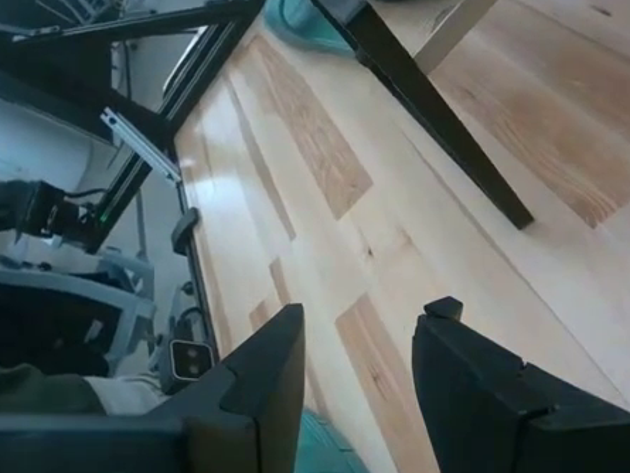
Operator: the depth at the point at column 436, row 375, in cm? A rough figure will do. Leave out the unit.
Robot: 9
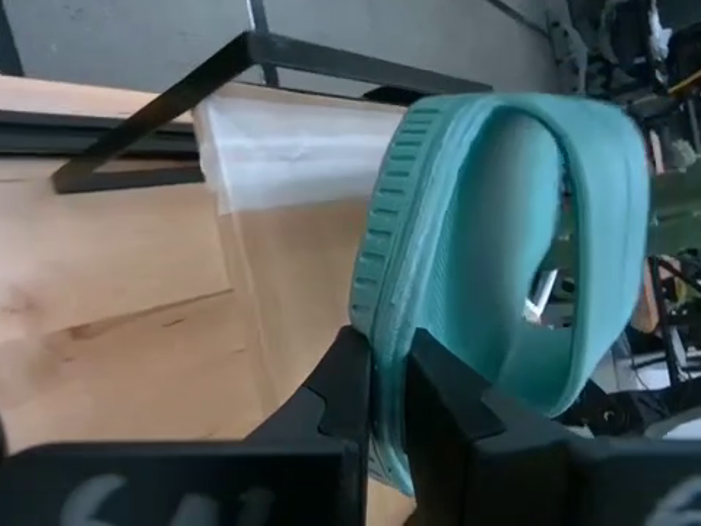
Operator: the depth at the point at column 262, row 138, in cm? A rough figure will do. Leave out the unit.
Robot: 19
